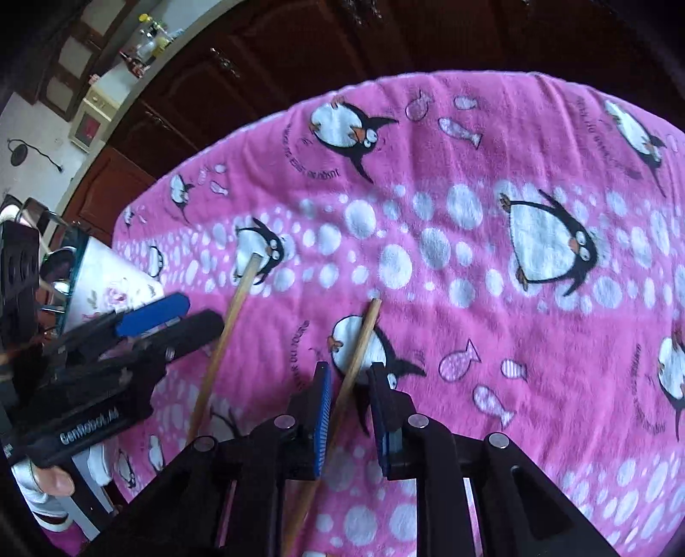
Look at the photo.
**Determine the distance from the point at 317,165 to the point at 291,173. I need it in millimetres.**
21 millimetres

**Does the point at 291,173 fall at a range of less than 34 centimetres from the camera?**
Yes

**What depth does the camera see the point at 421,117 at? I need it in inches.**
4.6 inches

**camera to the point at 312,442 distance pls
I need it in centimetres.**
7.1 centimetres

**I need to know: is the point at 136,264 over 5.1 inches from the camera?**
Yes

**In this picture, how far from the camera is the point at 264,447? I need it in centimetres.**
6.5 centimetres

